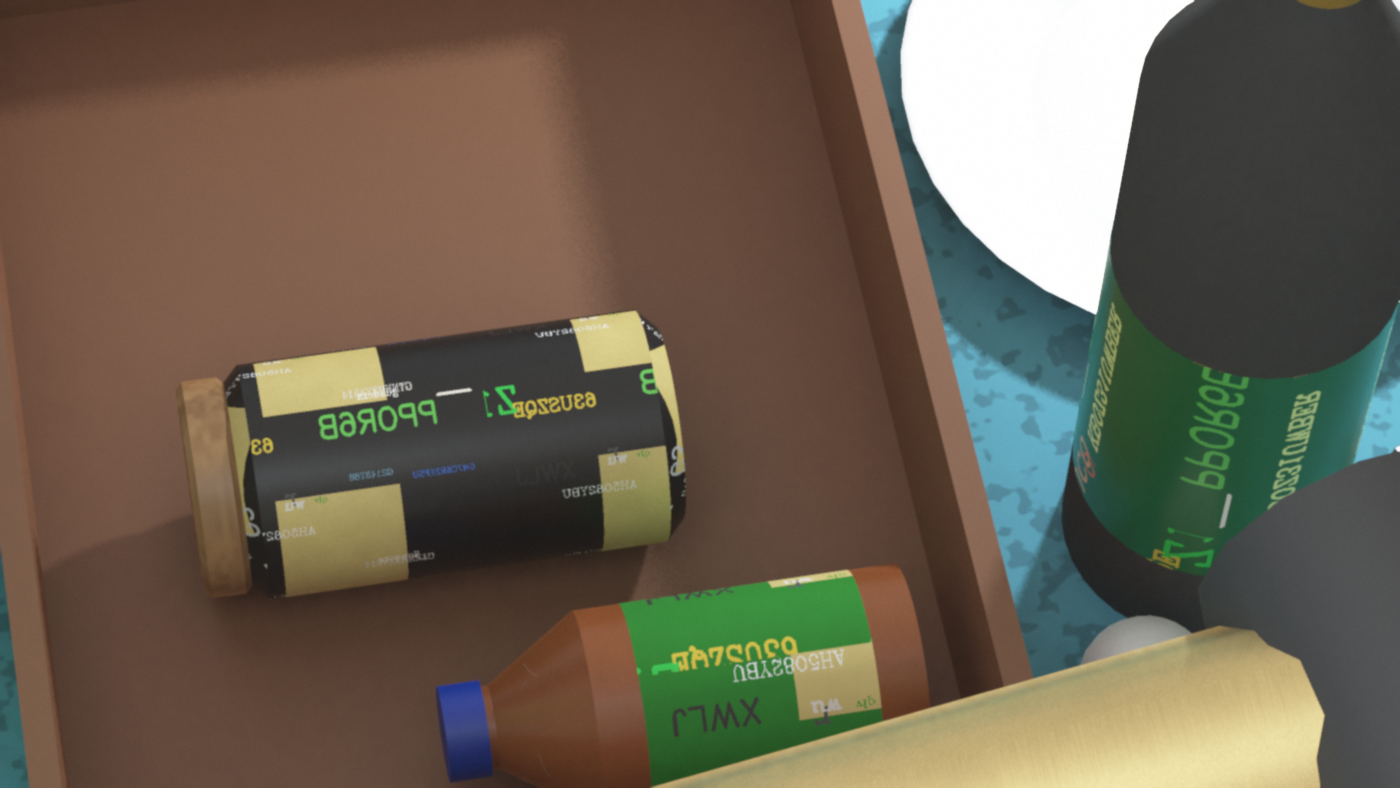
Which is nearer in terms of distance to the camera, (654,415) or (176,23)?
(654,415)

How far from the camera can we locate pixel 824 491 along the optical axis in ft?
4.891

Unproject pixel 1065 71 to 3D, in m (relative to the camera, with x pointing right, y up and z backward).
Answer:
(0.127, 0.112, -1.584)

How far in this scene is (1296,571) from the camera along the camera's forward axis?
0.967 meters

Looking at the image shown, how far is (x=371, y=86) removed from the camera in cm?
157.4

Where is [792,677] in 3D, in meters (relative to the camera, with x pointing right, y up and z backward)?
(0.028, -0.086, -1.384)

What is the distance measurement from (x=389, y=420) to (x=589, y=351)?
2.64 inches

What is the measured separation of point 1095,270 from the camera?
1528 millimetres

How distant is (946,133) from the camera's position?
1554 millimetres

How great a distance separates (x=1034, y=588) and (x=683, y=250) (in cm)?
17.1

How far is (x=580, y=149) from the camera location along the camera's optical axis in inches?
61.48

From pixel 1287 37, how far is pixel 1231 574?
0.301 metres

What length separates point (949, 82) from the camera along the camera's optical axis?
1.567 metres

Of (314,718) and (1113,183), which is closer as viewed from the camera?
(314,718)

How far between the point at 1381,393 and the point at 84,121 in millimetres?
449

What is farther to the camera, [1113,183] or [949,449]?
[1113,183]

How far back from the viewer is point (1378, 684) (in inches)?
37.32
